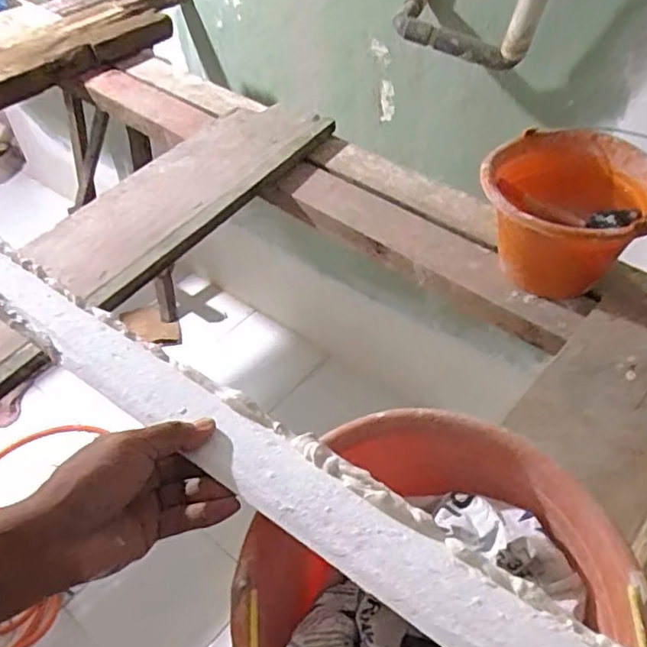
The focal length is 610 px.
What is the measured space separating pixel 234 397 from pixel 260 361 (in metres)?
1.99

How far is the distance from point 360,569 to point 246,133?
40.58 inches

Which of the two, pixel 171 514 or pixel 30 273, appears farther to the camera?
pixel 30 273

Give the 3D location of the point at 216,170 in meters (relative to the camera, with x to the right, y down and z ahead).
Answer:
(-0.195, -0.279, 1.118)

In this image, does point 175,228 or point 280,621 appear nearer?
point 280,621

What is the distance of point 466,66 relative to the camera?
1198 mm

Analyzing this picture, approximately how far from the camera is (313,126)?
1.20m

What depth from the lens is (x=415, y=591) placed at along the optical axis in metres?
0.37

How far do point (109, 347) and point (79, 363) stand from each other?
0.093ft

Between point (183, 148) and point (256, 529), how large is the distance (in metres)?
0.92

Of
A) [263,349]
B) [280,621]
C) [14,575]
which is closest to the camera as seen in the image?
[14,575]

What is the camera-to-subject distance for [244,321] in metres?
2.53

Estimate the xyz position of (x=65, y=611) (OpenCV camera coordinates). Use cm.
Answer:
(-71.5, 79.8, 167.2)

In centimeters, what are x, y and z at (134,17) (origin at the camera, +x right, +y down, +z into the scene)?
(-47.5, -76.8, 154.3)

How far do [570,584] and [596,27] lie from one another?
1011 mm

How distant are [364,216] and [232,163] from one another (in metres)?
0.27

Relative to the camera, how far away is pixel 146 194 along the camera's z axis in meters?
1.07

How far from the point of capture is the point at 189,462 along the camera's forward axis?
0.44 m

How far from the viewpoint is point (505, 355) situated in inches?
67.73

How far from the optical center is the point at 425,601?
36.3 cm

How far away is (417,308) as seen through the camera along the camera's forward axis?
74.39 inches

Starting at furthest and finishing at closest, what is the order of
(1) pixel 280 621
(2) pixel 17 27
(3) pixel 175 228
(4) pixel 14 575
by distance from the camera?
1. (2) pixel 17 27
2. (3) pixel 175 228
3. (1) pixel 280 621
4. (4) pixel 14 575
